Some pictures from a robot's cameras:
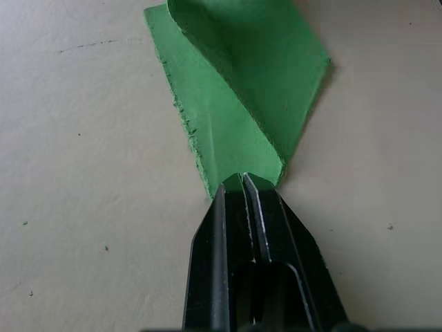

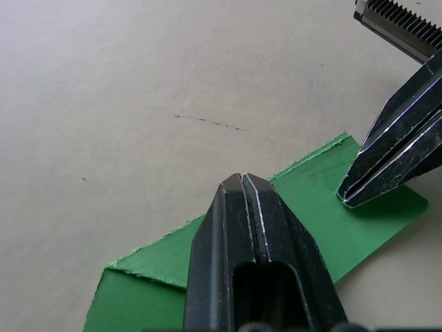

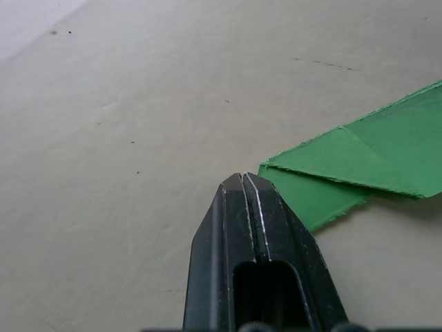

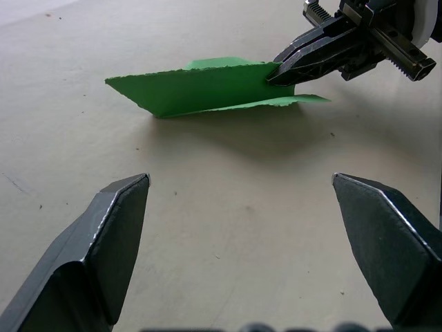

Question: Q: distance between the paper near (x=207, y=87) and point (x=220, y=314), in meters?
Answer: 0.137 m

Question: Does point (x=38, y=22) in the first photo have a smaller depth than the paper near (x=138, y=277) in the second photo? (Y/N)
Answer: N

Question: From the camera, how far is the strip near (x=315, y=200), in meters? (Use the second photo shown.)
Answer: 0.107 m

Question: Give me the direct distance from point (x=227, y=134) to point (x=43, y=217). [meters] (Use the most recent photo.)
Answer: 0.120 m

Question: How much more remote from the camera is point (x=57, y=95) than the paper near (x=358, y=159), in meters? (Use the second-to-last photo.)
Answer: 0.024 m

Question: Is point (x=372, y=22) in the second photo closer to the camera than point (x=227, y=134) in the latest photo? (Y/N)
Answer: Y

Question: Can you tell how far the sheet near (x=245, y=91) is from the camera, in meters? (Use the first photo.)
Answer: 0.121 m

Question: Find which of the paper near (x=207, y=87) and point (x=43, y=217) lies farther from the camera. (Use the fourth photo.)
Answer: the paper near (x=207, y=87)

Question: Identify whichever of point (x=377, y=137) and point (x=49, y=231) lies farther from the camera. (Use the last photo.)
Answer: point (x=377, y=137)

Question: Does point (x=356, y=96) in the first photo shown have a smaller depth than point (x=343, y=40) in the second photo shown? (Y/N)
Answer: Y

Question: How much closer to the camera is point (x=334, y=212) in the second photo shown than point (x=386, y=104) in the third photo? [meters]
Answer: 0.025 m

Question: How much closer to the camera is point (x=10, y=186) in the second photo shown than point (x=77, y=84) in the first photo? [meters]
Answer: 0.033 m

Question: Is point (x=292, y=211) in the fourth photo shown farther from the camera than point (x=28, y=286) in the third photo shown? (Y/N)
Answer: Y

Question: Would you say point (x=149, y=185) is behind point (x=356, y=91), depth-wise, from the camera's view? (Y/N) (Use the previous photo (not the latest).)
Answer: N

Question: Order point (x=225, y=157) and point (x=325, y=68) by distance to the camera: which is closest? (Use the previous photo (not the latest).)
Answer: point (x=225, y=157)

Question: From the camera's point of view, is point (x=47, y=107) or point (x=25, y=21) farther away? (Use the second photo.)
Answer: point (x=25, y=21)

